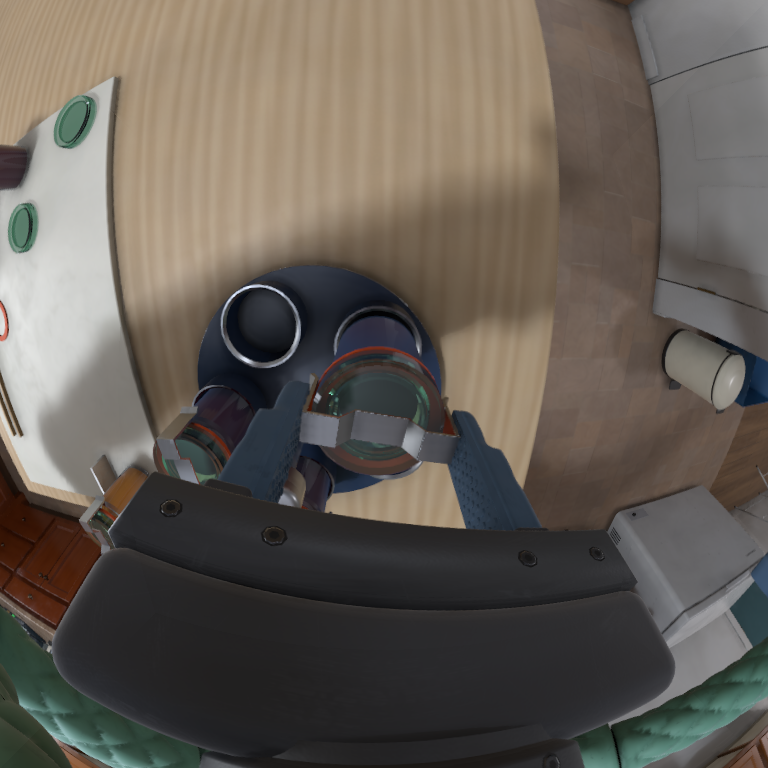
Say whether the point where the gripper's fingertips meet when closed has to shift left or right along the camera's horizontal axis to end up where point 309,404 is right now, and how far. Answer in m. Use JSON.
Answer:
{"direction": "left", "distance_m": 0.028}

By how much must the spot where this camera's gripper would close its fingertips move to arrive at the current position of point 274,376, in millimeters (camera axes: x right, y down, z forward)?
(-90, -21, 124)

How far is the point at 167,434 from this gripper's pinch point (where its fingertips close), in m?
0.14

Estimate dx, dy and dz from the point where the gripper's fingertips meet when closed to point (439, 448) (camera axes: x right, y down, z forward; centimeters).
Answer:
(2.5, 1.2, -1.6)

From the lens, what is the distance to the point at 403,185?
0.23 meters

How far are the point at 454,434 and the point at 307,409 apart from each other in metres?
0.06

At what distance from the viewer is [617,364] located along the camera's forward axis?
1.21m

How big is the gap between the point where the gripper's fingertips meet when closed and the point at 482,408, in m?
0.18

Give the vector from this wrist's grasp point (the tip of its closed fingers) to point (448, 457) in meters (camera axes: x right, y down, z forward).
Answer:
(0.029, 0.016, -0.014)

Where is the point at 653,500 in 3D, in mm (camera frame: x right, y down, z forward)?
(1727, 746, 1594)

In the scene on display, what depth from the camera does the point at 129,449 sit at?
0.31 m

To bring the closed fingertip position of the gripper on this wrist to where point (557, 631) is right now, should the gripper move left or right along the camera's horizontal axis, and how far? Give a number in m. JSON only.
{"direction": "right", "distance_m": 0.032}

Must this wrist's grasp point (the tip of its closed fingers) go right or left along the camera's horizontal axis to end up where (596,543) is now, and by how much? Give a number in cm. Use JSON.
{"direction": "right", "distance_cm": 5.4}

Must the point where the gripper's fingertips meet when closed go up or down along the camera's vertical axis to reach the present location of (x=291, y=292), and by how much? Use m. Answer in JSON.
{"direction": "up", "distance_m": 0.082}

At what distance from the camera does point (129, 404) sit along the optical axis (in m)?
0.29

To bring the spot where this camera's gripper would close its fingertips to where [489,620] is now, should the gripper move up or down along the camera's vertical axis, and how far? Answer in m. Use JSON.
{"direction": "down", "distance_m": 0.025}

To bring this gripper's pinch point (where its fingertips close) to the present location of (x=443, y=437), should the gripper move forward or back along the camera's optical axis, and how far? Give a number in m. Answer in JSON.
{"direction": "back", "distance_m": 0.019}

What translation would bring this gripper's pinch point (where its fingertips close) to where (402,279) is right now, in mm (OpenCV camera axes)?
(17, -97, 107)
